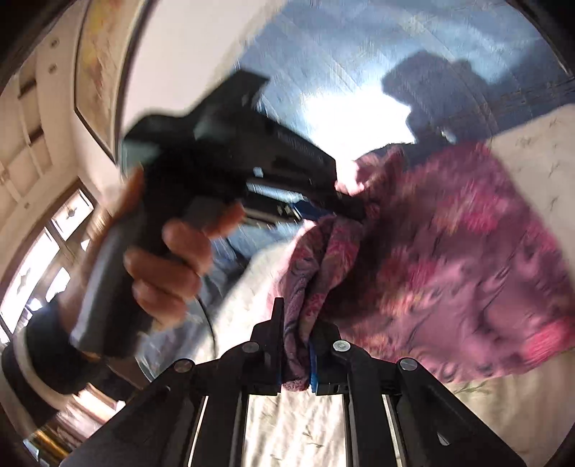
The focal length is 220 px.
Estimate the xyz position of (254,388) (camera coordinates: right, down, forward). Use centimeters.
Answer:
(-1.3, 5.5, 6.9)

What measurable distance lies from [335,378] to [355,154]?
28.2 centimetres

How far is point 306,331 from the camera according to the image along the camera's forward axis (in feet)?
0.31

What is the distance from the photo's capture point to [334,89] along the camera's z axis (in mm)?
247

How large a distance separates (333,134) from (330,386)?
0.997 feet

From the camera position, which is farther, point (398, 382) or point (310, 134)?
point (310, 134)

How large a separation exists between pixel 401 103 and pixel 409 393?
0.931 feet

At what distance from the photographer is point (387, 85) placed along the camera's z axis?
0.657 feet

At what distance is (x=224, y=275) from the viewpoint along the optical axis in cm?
59.0

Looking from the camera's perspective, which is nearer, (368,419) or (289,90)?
(368,419)

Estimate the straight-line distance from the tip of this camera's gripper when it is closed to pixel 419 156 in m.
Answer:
0.24

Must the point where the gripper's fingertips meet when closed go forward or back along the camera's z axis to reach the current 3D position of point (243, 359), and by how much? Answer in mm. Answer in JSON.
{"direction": "back", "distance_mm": 55}

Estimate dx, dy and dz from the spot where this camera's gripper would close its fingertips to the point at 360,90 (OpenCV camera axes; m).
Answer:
(0.093, -0.235, 0.097)

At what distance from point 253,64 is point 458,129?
344 mm

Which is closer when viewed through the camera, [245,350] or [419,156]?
[245,350]

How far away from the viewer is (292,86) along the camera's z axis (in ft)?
0.93

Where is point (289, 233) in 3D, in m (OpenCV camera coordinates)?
(0.002, -0.017, 0.430)

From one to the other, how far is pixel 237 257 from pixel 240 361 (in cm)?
53.8

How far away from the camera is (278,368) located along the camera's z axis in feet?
0.25

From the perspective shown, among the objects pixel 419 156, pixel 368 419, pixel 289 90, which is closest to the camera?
pixel 368 419

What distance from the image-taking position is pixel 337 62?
22.0 centimetres

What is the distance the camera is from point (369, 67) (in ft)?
0.66

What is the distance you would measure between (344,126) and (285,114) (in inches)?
4.19

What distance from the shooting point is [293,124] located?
1.036 ft

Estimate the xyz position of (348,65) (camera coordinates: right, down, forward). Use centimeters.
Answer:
(8.0, -23.6, 21.5)

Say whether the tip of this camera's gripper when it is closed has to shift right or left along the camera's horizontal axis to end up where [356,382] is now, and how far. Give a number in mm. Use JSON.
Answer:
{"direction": "right", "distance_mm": 21}

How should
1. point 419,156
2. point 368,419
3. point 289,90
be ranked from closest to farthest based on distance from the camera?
point 368,419
point 419,156
point 289,90
